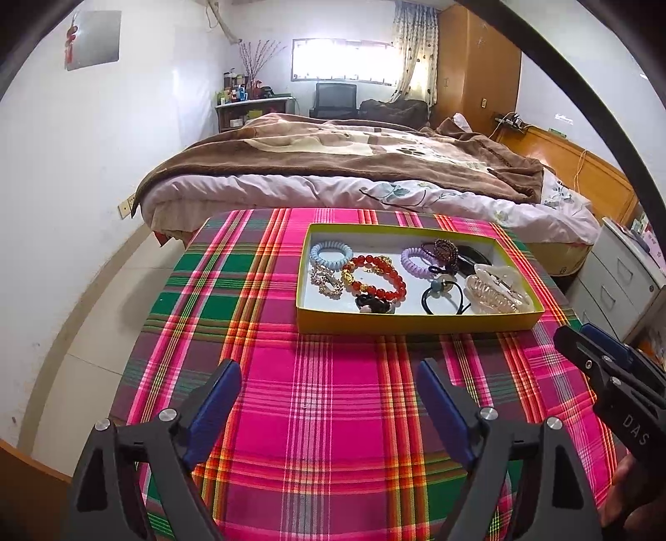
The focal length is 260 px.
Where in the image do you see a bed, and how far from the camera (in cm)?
(354, 167), 75.9 cm

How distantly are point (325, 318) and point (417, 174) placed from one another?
0.72 m

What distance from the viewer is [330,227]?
0.32m

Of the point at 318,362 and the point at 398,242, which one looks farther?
the point at 398,242

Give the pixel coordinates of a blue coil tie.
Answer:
[331,253]

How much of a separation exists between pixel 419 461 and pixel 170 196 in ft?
2.68

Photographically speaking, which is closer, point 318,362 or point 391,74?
point 318,362

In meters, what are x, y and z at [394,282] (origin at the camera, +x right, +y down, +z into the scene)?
(0.074, -0.010, 0.288)

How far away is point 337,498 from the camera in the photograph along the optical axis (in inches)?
5.21

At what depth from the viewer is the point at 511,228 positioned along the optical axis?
2.159ft

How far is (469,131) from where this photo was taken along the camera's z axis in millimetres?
1561

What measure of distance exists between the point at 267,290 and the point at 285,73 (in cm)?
289.8

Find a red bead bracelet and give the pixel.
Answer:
(381, 277)

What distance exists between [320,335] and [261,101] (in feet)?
8.49

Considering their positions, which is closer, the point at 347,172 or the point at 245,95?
the point at 347,172

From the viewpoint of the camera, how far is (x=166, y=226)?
2.162ft

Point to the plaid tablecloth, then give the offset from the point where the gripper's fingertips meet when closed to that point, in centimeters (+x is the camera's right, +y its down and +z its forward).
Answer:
[333, 416], offset (0.3, 6.2, 4.9)

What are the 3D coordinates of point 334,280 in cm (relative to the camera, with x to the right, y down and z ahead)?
(0.5, -1.2, 28.4)

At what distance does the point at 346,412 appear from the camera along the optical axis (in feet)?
0.60

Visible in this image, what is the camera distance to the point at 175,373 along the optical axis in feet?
0.64

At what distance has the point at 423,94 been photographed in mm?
1981
